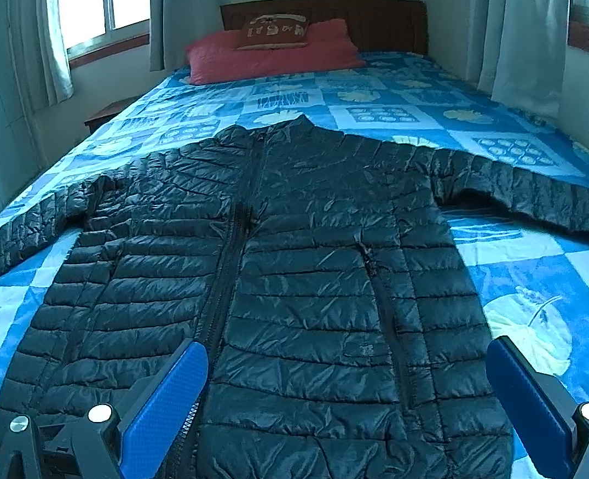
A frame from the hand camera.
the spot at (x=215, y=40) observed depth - 1.487 m
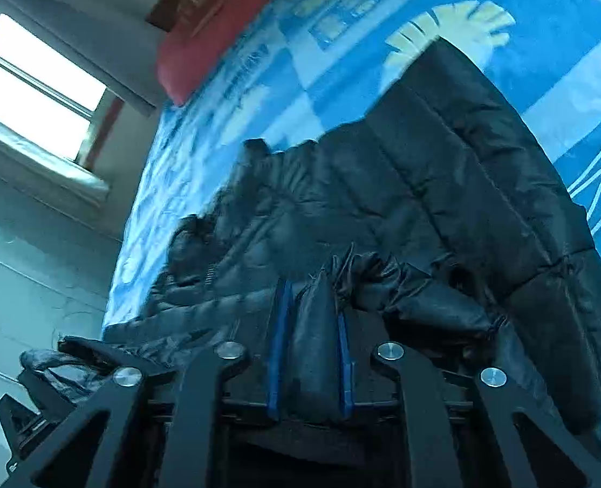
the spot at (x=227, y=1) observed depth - 0.951 m
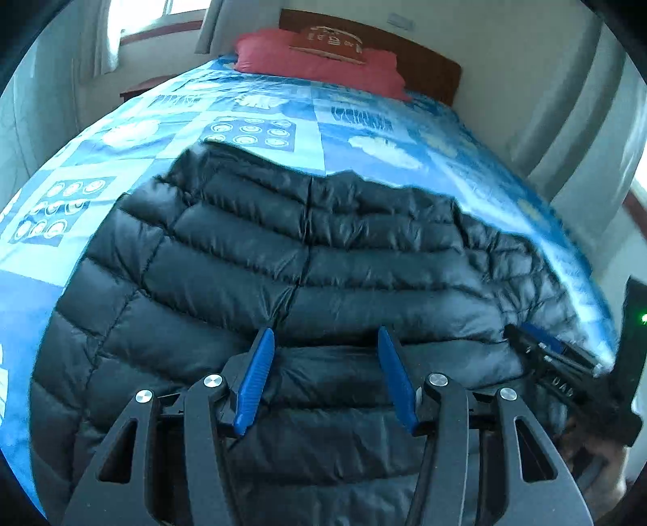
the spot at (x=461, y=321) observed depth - 0.156 m
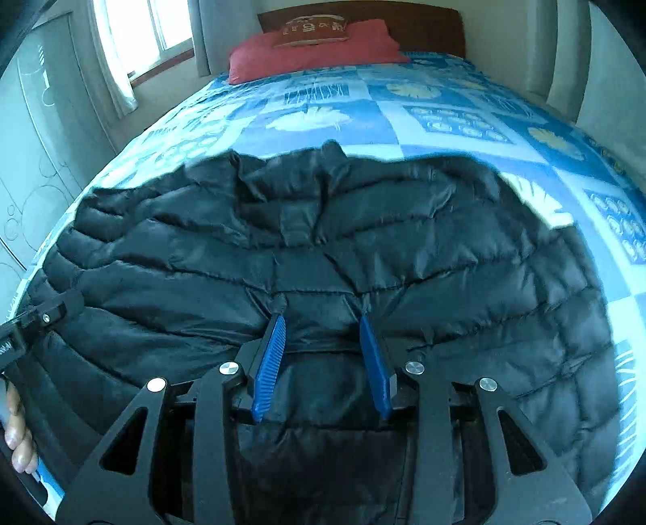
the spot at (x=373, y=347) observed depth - 0.087 m
